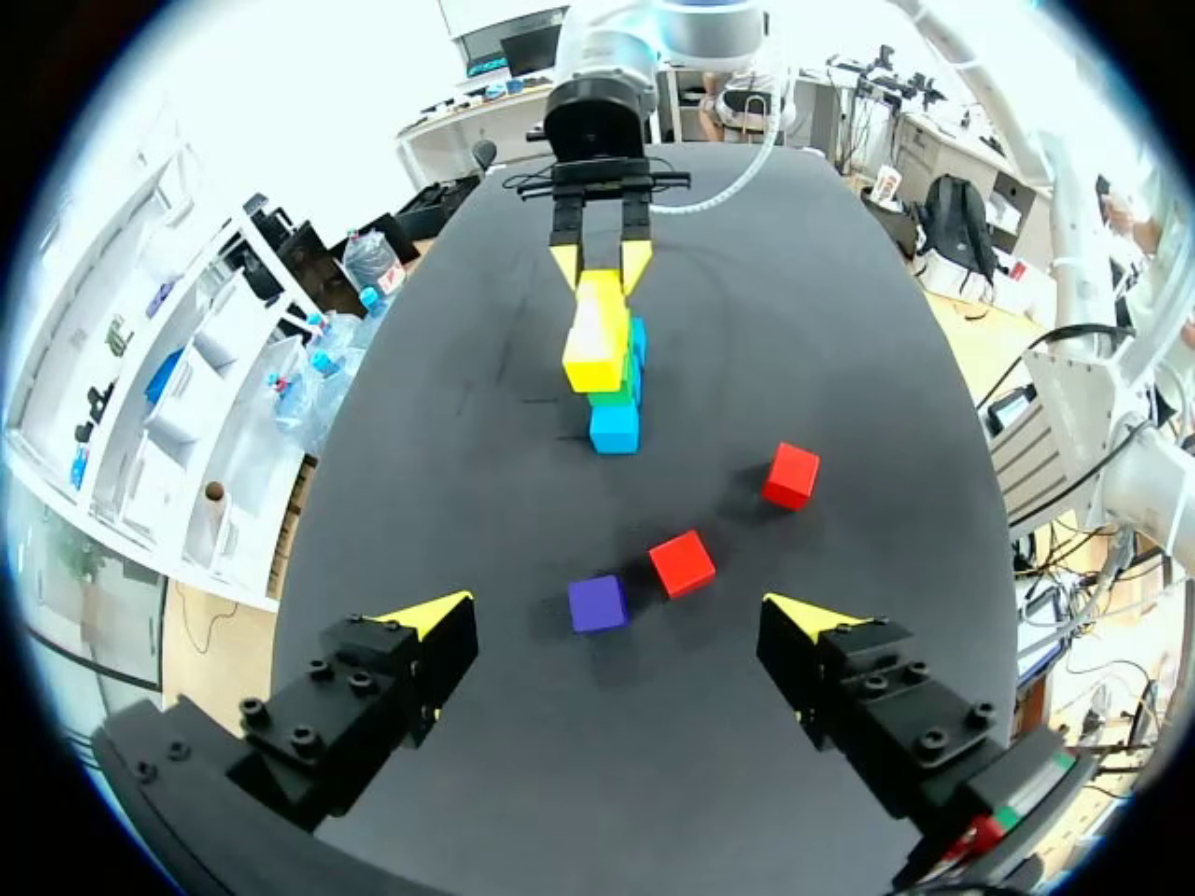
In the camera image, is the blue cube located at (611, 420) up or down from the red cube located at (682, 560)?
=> up
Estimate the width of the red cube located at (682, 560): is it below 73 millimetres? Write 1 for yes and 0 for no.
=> 1
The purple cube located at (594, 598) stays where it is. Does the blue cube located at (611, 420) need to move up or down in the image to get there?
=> down
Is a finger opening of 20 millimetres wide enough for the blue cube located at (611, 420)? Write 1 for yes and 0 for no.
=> 0
